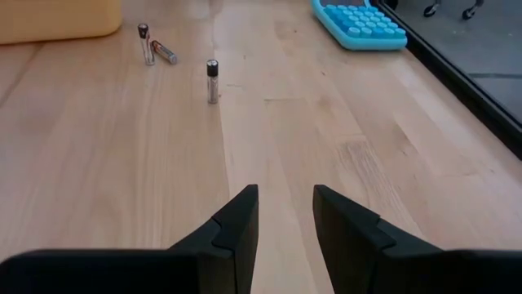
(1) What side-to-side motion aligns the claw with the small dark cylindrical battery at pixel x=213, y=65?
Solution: I'd say 5.4 cm to the left.
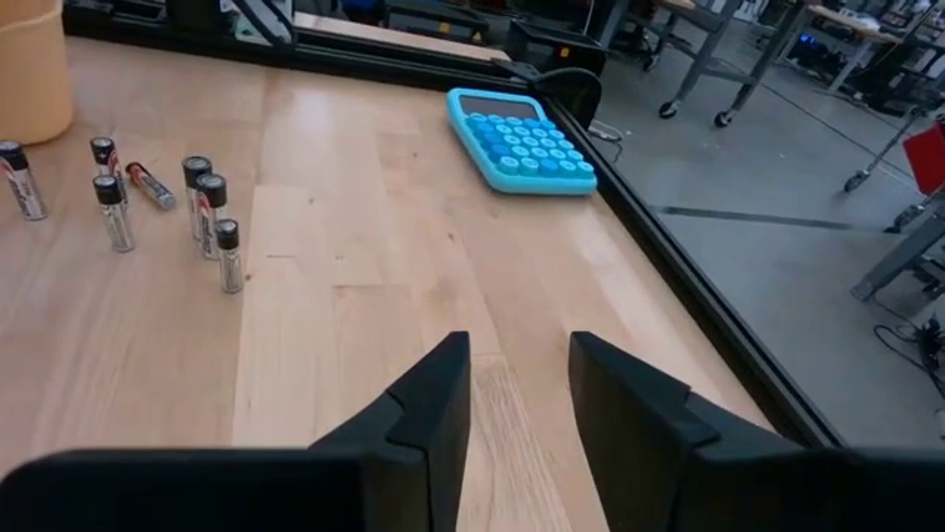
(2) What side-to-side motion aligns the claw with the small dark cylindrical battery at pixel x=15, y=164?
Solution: I'd say 24.0 cm to the left.
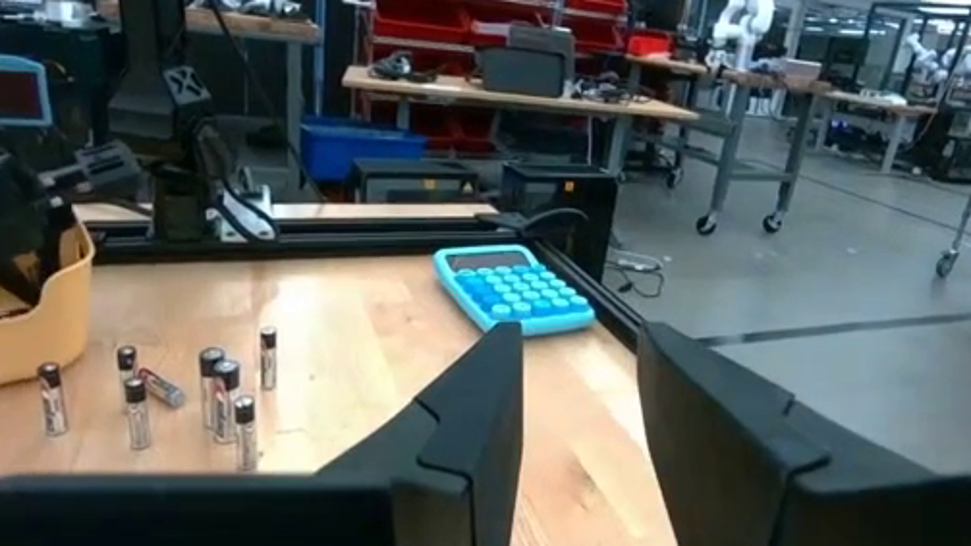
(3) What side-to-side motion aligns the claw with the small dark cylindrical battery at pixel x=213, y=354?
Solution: I'd say 19.4 cm to the left.
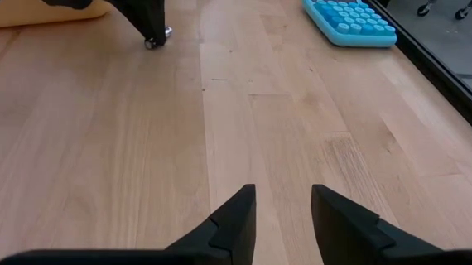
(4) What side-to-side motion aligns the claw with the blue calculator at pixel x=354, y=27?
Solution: I'd say 11.9 cm to the right.
